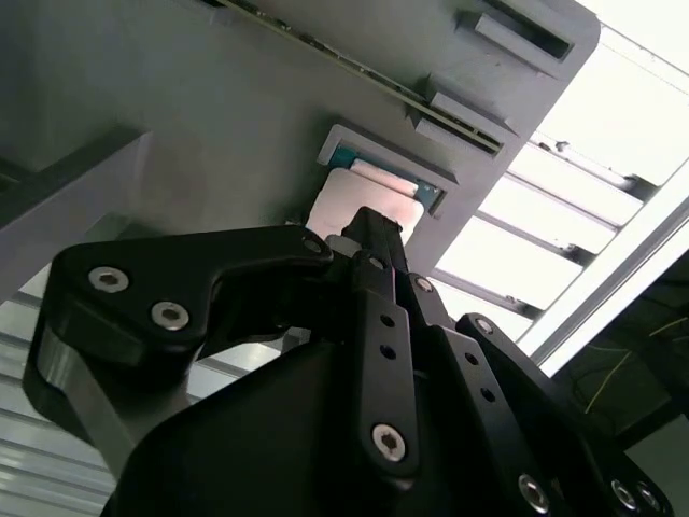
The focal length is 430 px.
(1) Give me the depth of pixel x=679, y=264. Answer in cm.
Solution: 109.8 cm.
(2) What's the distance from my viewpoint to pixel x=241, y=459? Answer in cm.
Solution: 5.9 cm.
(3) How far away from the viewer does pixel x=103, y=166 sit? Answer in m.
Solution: 0.154 m.
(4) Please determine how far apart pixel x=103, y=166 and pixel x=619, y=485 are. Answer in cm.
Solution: 17.5 cm.
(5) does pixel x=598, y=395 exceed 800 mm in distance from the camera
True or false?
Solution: True.
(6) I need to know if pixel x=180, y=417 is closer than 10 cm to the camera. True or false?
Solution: True.
